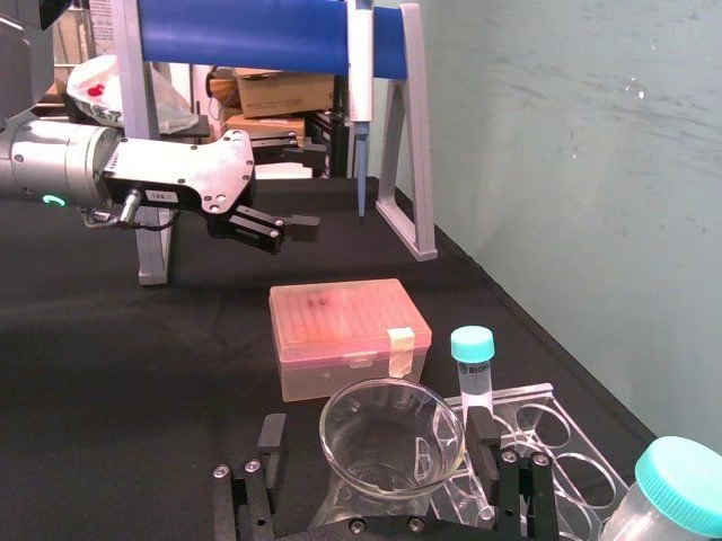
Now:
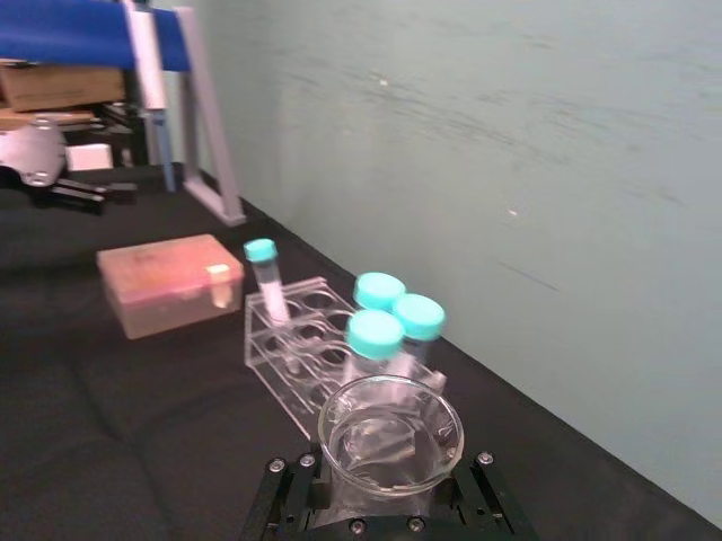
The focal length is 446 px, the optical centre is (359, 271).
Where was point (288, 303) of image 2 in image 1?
[496, 419]
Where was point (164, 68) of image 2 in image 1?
[375, 75]
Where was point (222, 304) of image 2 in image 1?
[398, 375]
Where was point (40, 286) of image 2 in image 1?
[213, 309]
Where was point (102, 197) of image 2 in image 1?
[278, 232]
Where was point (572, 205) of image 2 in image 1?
out of view
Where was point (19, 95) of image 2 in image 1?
[250, 103]
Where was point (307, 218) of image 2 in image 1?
[503, 249]
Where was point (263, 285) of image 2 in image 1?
[465, 396]
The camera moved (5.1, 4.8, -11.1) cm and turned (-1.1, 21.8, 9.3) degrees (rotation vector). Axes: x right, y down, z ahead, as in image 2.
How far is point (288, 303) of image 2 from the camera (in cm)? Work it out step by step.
Same point in image 1: (496, 419)
Lens distortion: small
Without the rotation = (496, 419) rotated by (1.1, -21.8, -9.3) degrees = (343, 393)
Parallax in y = 393 − 303 = 90 px
Pixels from centre = 393 − 271 = 122 px
Depth = (focal length × move down − pixels from centre × move ahead) / parallax = (446 × 4.8 − 122 × (-11.1)) / 90 = (2140.8 − (-1354.2)) / 90 = 3495 / 90 = 38.8 cm
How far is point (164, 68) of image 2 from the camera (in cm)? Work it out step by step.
Same point in image 1: (375, 75)
Lens distortion: small
Without the rotation = (375, 75) rotated by (1.1, -21.8, -9.3) degrees = (162, 64)
Parallax in y = 64 − 68 = -4 px, too small to triangulate
Estimated depth ≈ 55.1 cm
